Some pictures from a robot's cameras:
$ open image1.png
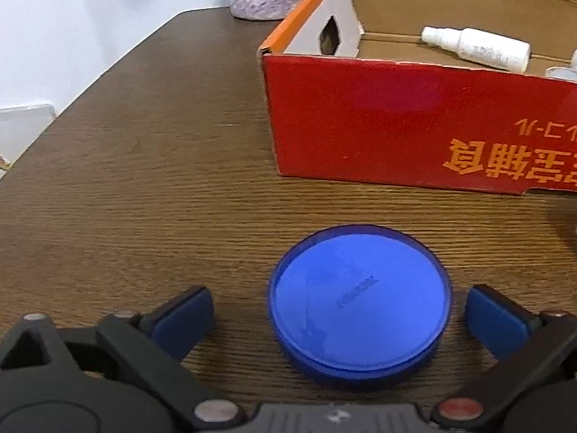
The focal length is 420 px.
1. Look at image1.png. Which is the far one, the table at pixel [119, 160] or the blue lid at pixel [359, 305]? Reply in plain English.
The table is the farther one.
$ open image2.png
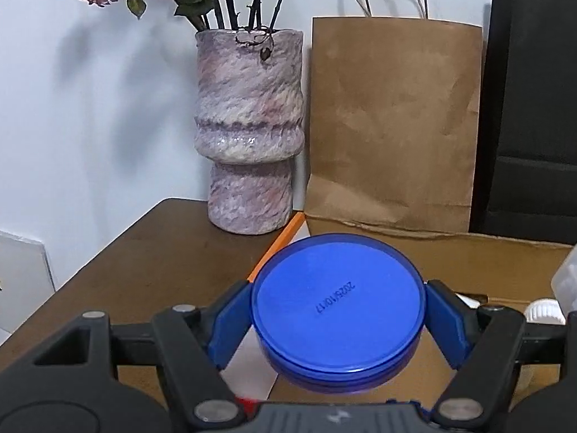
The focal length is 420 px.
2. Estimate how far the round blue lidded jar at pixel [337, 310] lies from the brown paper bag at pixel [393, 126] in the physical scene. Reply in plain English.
It comes to 362 mm.
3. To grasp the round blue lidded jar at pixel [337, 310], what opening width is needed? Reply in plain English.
60 mm wide.
